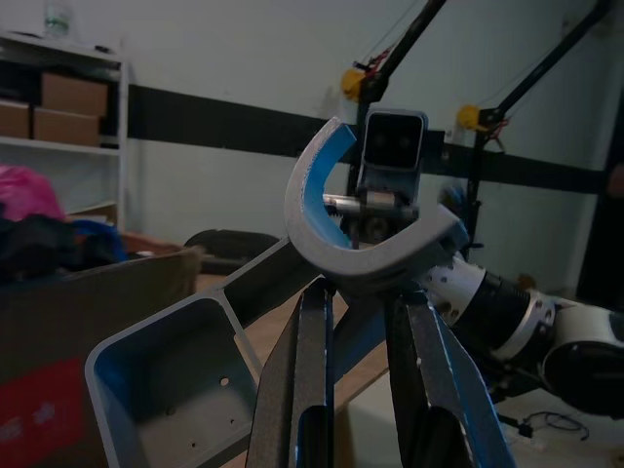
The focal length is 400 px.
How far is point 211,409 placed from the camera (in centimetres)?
12.9

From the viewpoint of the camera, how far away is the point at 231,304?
0.137 meters

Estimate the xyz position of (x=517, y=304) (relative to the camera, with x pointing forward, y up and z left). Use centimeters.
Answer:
(32.2, -6.1, -16.2)

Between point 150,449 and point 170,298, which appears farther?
point 170,298

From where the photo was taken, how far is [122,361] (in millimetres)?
133

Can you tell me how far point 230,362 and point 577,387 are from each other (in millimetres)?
287

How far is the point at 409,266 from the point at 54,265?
0.786ft

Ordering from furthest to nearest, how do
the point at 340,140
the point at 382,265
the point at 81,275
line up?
the point at 81,275 → the point at 340,140 → the point at 382,265

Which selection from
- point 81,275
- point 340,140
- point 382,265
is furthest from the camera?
point 81,275

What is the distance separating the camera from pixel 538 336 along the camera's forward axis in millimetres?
317

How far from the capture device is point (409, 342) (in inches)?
3.06

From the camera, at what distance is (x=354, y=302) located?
10.5 cm

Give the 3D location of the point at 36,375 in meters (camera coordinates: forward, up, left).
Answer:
(0.241, -0.090, 0.173)

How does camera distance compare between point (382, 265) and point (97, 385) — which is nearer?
point (382, 265)

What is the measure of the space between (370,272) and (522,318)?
0.285 metres

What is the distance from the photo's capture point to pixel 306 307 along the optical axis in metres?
0.093

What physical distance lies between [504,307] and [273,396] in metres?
0.300

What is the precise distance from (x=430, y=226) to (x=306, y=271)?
5.4cm

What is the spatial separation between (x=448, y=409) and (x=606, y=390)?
1.012 feet

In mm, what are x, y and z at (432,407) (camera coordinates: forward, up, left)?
(64, -29, -18)

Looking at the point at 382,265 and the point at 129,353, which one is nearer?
the point at 382,265

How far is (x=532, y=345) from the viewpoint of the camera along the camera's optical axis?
318mm

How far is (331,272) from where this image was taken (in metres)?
0.093
